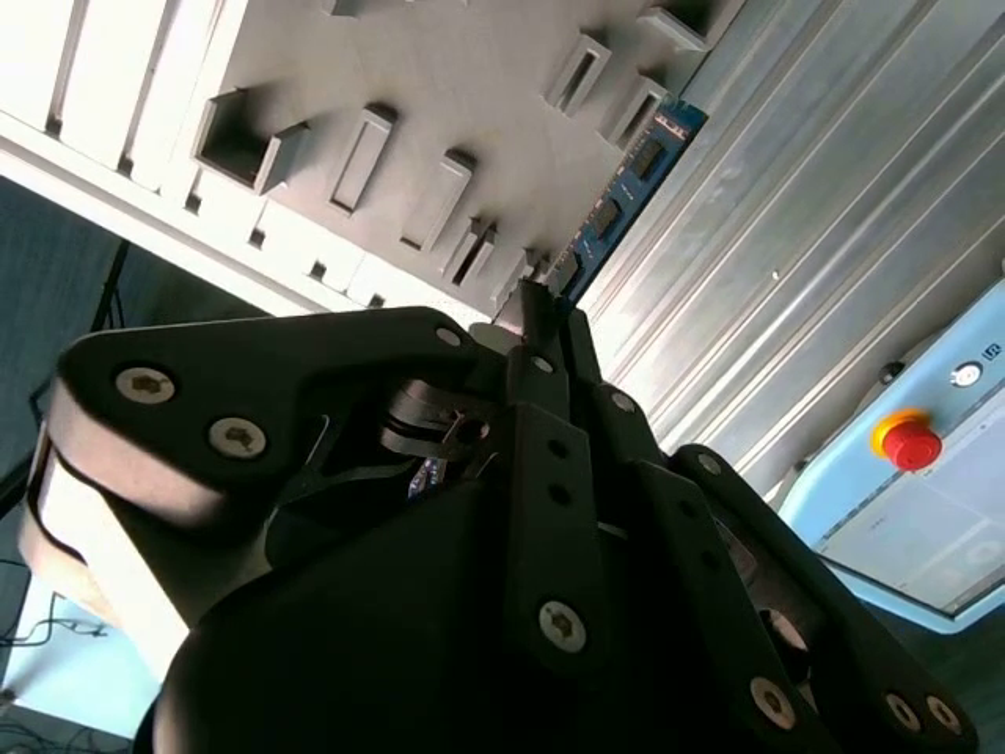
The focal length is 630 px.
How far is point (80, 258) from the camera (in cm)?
126.3
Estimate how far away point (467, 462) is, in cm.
11.6
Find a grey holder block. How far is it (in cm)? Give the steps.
Pixel: (588, 58)
Edge pixels: (557, 108), (598, 42)
Apparent size = sqrt((598 - 557)^2 + (108 - 42)^2) = 78 px
Actual size ≈ 3.6 cm
Distance = focal length * actual size / apparent size = 630 * 3.6 / 78 = 29.1 cm
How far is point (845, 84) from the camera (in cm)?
32.0
